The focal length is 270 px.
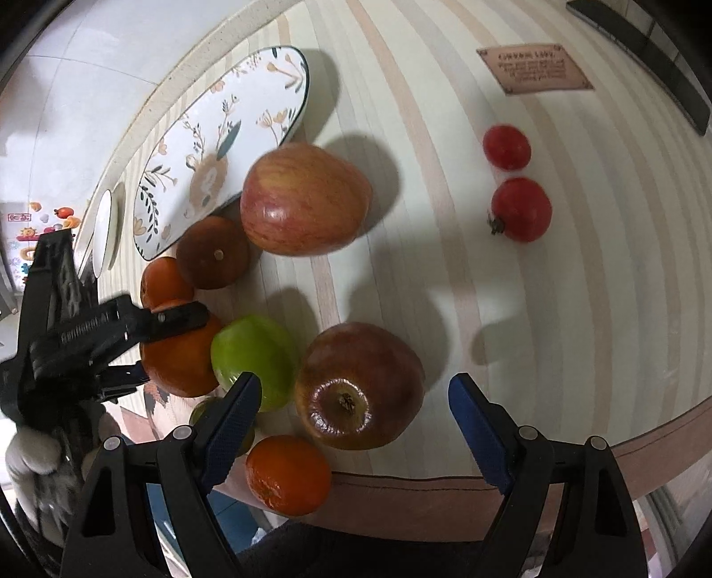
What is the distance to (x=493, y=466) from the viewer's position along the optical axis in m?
0.065

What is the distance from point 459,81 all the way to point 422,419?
0.211 metres

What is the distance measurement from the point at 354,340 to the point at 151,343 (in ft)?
0.472

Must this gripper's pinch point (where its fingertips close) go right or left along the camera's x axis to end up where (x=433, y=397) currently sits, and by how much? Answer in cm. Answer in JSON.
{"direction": "right", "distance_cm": 4.3}

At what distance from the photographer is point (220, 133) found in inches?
7.90

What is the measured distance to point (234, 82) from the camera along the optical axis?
7.06 inches

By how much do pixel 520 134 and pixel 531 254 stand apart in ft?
0.205

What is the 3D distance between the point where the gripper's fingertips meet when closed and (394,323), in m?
0.040

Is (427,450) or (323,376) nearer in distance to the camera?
(323,376)

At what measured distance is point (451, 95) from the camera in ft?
0.415

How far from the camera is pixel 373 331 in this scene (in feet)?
0.406

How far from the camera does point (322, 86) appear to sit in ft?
0.531

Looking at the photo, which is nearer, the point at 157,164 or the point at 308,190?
the point at 308,190

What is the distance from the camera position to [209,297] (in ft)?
0.720

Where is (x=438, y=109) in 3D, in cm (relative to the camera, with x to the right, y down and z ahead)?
(5.0, -11.7, 13.1)

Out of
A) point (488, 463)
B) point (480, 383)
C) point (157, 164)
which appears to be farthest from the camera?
point (157, 164)

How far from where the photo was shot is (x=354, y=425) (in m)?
0.108

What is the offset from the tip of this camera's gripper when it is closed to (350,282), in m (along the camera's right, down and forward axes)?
(-0.004, -0.048, 0.033)

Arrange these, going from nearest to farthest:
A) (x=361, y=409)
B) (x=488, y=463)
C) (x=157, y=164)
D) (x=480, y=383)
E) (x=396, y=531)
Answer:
1. (x=488, y=463)
2. (x=361, y=409)
3. (x=480, y=383)
4. (x=396, y=531)
5. (x=157, y=164)

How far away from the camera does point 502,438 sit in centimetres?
6.7

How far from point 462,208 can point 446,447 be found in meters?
0.137

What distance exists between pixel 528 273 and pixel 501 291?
0.017 m

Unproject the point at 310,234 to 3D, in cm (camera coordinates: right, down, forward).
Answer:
(-1.9, -2.9, 11.6)

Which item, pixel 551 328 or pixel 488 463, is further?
pixel 551 328

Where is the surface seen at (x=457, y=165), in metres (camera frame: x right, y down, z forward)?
(0.057, -0.075, 0.131)

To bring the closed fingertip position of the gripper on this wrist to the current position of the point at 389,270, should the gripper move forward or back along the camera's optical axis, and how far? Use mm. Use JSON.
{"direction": "forward", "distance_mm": 23}

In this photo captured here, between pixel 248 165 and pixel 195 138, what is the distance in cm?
11.4
